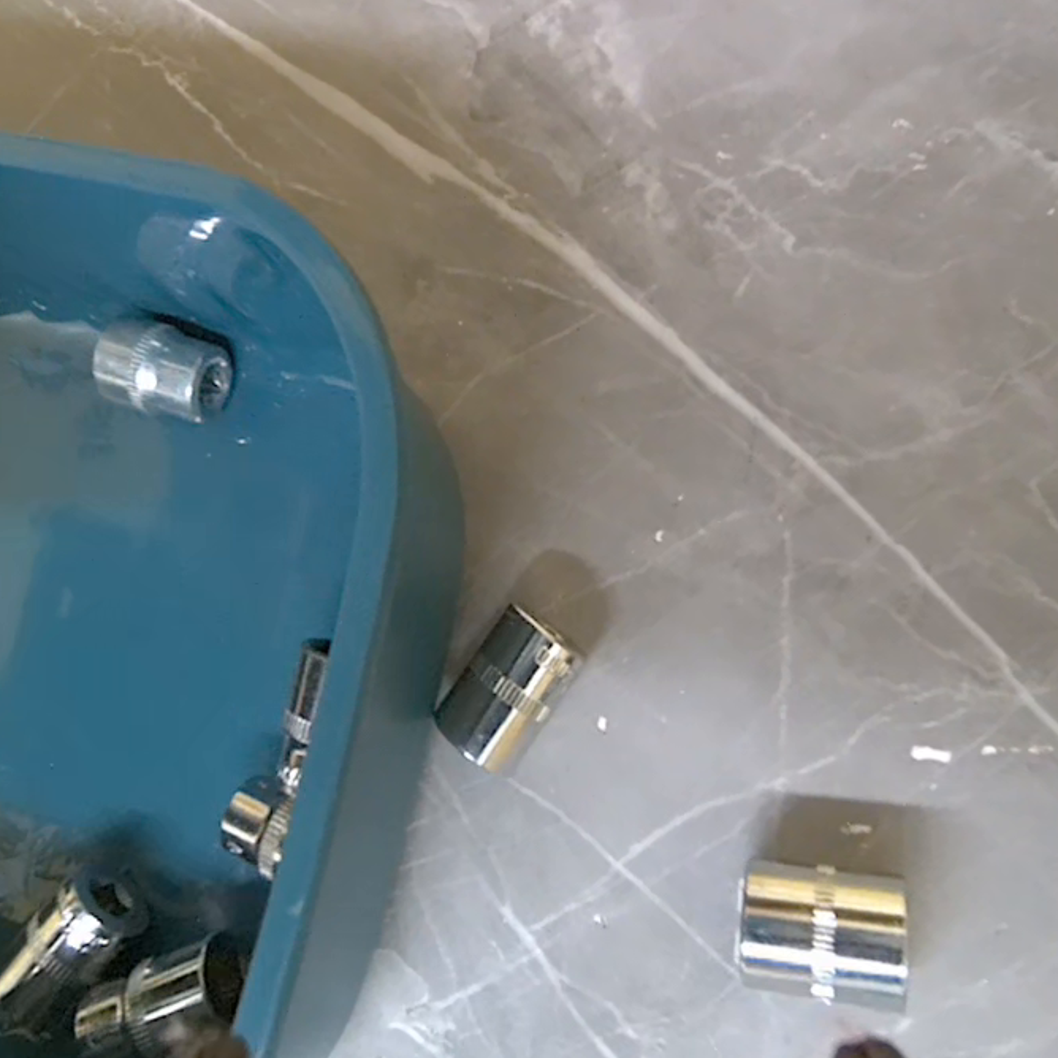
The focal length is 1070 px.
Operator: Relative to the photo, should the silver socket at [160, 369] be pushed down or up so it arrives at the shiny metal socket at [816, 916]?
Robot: Down
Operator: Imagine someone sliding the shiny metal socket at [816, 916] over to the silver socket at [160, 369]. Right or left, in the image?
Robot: Left
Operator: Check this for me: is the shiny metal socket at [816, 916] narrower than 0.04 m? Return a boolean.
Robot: True
